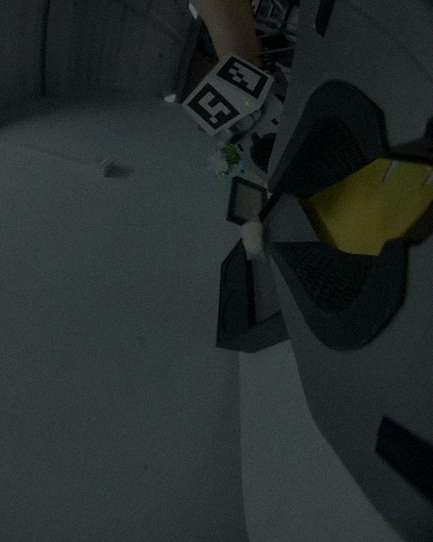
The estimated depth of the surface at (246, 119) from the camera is 175 mm.
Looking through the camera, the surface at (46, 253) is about 340 mm away.
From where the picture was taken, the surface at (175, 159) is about 803 mm away.
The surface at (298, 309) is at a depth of 81 mm.
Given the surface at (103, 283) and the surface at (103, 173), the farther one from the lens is the surface at (103, 173).
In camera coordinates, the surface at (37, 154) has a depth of 440 mm.
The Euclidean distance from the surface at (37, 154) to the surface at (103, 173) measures 364 mm.
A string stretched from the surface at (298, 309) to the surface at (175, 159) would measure 954 mm.
